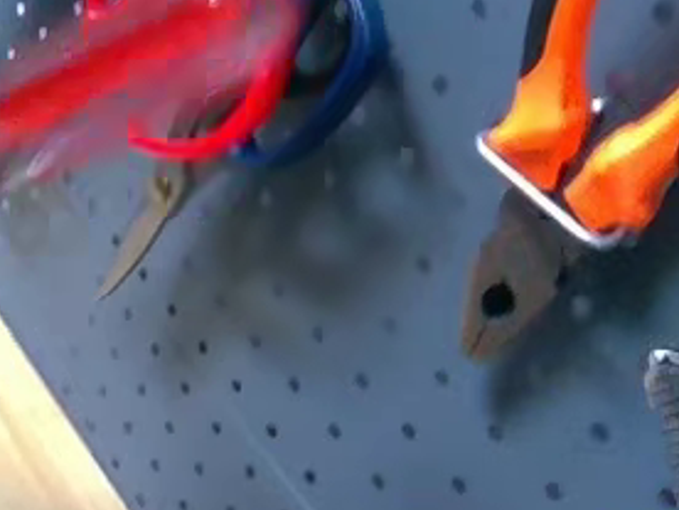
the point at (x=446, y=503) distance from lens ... 30.3 cm.
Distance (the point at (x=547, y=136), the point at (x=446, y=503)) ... 13.7 cm.
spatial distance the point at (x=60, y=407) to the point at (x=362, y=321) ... 20.5 cm.
